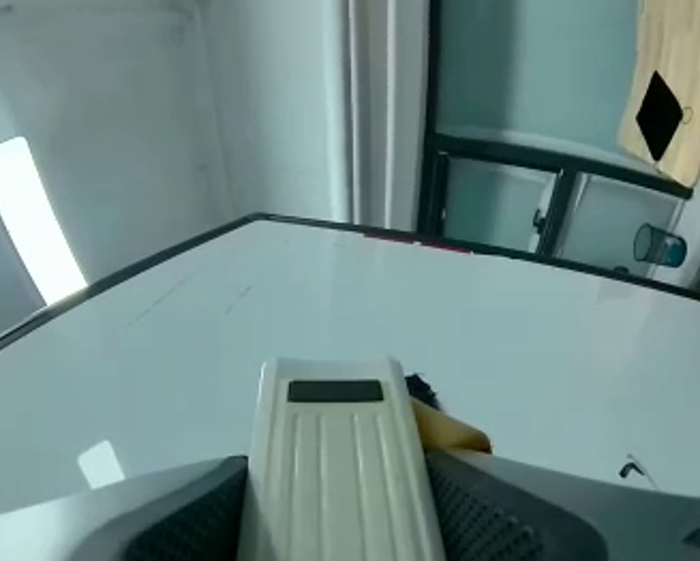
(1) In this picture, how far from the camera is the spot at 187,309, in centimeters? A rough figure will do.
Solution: About 20 cm
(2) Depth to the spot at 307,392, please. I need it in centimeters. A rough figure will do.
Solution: About 10 cm
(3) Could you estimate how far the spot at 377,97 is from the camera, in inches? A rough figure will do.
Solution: About 64 in
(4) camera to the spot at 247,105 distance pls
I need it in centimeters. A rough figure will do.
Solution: About 183 cm
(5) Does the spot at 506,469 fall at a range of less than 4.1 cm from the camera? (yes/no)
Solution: No
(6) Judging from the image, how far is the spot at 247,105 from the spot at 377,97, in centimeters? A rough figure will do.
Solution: About 81 cm
